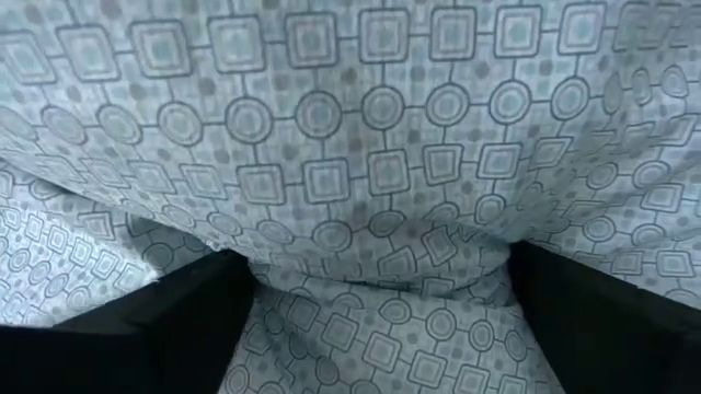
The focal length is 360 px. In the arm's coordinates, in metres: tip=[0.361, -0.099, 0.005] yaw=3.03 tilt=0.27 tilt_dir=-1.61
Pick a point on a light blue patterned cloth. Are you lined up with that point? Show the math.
Light blue patterned cloth: at (354, 138)
Where the gripper would land: (385, 261)
Error right in the image: about -0.008 m
Error up in the image: about 0.034 m
Image right, in the arm's axes = (cos(yaw), sin(yaw)) = (cos(3.03), sin(3.03)) = (-0.994, 0.111)
Image up, in the arm's axes = (-sin(yaw), cos(yaw)) = (-0.111, -0.994)
Move = error right * image right + error up * image up = -0.008 * (-0.994, 0.111) + 0.034 * (-0.111, -0.994) = (0.004, -0.035) m
Target = tip + move = (0.361, -0.099) + (0.004, -0.035) = (0.365, -0.134) m
Distance to move = sqrt(0.004^2 + (-0.035)^2) = 0.035 m
Lined up (within 0.02 m)? 0.035 >= 0.02, so no
